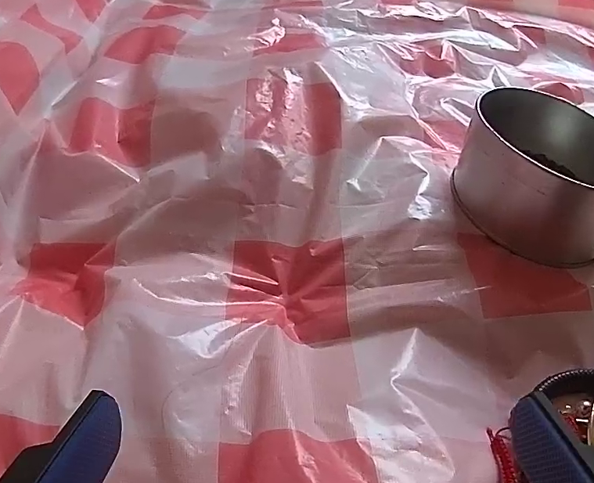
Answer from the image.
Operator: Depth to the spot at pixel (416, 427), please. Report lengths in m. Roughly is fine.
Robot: ~0.16 meters
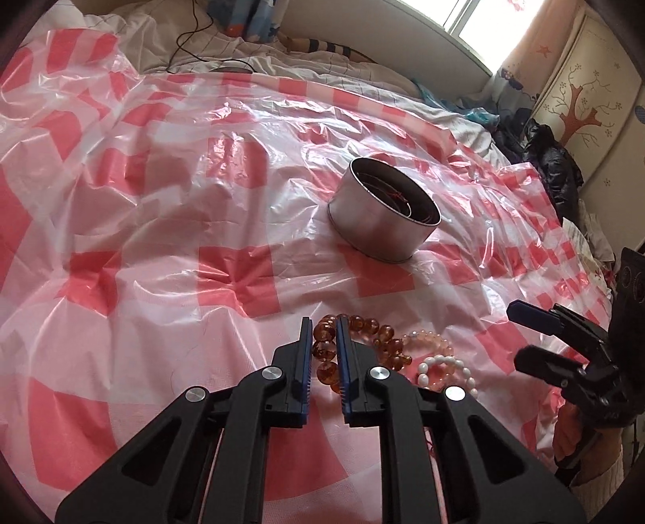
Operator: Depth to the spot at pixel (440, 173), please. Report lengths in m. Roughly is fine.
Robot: ~0.43 meters
